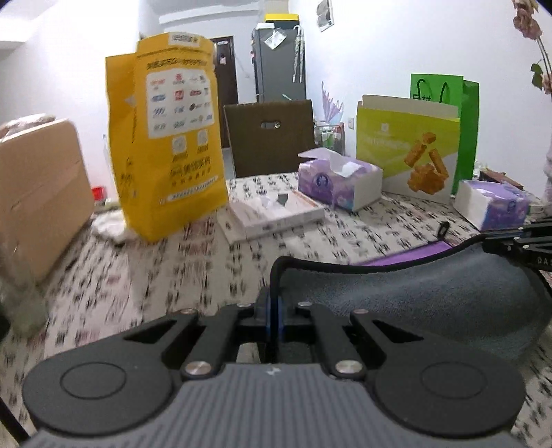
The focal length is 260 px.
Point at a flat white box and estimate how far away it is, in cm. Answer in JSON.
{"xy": [273, 214], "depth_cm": 39.1}
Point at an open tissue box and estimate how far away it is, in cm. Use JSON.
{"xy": [338, 183], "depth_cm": 42.4}
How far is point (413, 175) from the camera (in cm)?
45.3
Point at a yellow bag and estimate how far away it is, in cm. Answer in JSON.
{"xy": [169, 138], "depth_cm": 32.2}
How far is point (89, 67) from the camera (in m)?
1.702
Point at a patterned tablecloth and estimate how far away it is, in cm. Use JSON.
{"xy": [155, 276], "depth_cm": 30.9}
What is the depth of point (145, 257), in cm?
34.7
